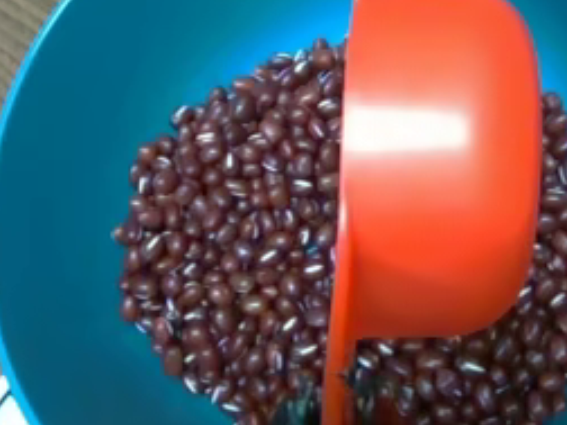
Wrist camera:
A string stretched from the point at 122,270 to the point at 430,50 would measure 4.9 in.
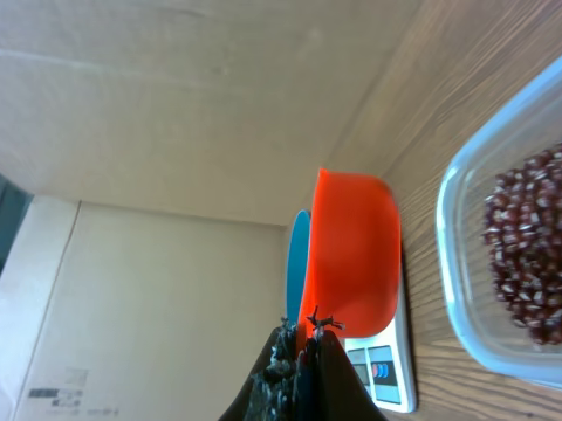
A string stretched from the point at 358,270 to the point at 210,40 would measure 18.5 in.
